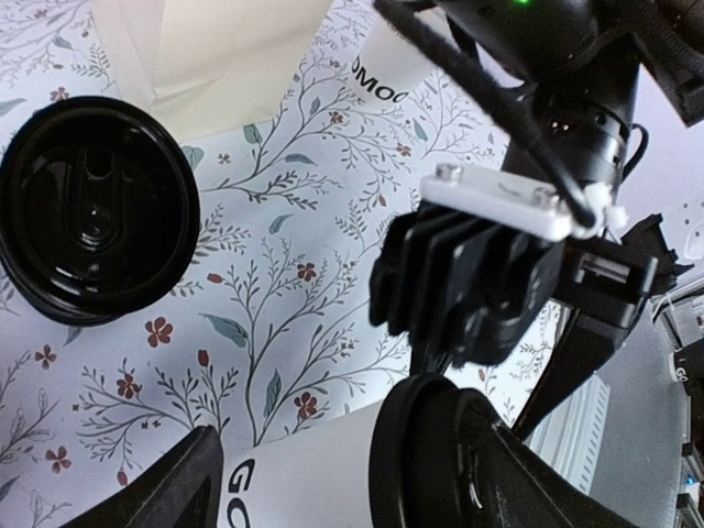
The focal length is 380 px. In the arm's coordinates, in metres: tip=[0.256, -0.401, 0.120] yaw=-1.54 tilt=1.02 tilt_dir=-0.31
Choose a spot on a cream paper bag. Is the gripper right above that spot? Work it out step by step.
Cream paper bag: at (209, 65)
Spot straight below the gripper: (247, 440)
Gap right in the picture ≈ -0.069 m
Gap up in the picture ≈ 0.192 m
Picture right, in the arm's axes = (cos(yaw), sin(yaw)) = (cos(-1.54), sin(-1.54)) = (0.031, -1.000)
Picture up, in the arm's axes = (-sin(yaw), cos(yaw)) = (1.000, 0.031)
Move = gap right * picture right + gap up * picture up = -0.069 * (0.031, -1.000) + 0.192 * (1.000, 0.031) = (0.190, 0.075) m
New position = tip + move = (0.256, -0.401) + (0.190, 0.075) = (0.446, -0.326) m
Length of the move = sqrt(0.190^2 + 0.075^2) = 0.204 m
Lined up (within 0.02 m)? 0.204 >= 0.02, so no
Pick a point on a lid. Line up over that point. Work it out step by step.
Lid: at (101, 211)
Spot straight below the gripper: (247, 440)
Gap right in the picture ≈ -0.091 m
Gap up in the picture ≈ 0.081 m
Picture right, in the arm's axes = (cos(yaw), sin(yaw)) = (cos(-1.54), sin(-1.54)) = (0.031, -1.000)
Picture up, in the arm's axes = (-sin(yaw), cos(yaw)) = (1.000, 0.031)
Move = gap right * picture right + gap up * picture up = -0.091 * (0.031, -1.000) + 0.081 * (1.000, 0.031) = (0.078, 0.094) m
New position = tip + move = (0.256, -0.401) + (0.078, 0.094) = (0.334, -0.307) m
Length of the move = sqrt(0.078^2 + 0.094^2) = 0.122 m
Lined up already (within 0.02 m)? 0.122 >= 0.02, so no
